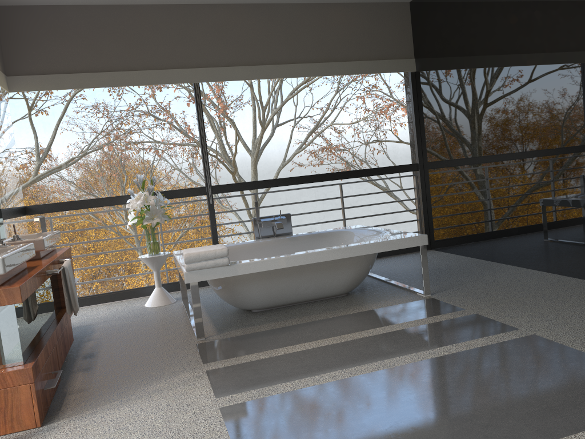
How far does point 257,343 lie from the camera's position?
3403 mm

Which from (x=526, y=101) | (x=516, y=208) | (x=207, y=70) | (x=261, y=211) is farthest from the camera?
(x=261, y=211)

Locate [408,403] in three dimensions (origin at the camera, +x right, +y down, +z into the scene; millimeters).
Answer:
(534, 867, 2326)

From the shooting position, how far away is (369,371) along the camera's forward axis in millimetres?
2739

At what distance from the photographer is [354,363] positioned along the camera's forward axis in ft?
9.44

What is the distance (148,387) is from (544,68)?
390 cm

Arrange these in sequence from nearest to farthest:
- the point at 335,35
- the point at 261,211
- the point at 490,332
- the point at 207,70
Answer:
the point at 490,332 → the point at 207,70 → the point at 335,35 → the point at 261,211

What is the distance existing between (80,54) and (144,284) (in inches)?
1325

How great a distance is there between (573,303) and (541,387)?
4.77 ft

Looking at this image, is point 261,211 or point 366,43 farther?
point 261,211

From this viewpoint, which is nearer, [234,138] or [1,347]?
[1,347]

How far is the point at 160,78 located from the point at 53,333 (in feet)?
10.0

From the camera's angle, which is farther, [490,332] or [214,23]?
[214,23]

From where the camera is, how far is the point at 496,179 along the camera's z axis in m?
4.97

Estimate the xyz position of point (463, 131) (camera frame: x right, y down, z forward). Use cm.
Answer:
(181, -88, 539)

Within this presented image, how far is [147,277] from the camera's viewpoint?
35.8 meters

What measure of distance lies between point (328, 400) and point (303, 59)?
165 inches

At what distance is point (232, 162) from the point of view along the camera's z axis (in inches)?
660

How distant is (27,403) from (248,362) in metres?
1.19

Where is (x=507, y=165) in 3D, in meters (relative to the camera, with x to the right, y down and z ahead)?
(2.04, -0.46, 4.80)

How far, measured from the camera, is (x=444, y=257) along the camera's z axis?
570 centimetres

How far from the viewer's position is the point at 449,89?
5512 millimetres

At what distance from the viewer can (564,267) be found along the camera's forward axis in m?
4.30
